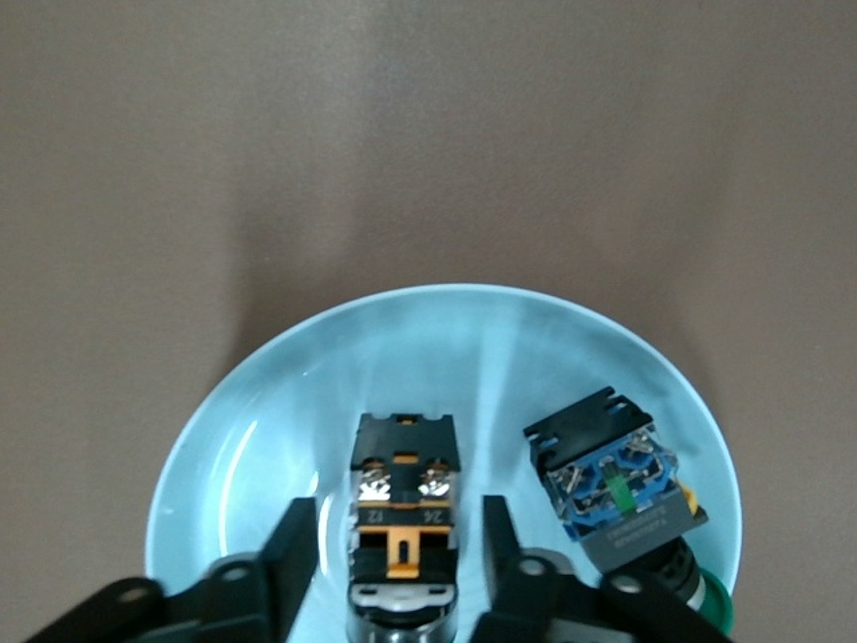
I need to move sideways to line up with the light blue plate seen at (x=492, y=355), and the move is 29 millimeters to the right.
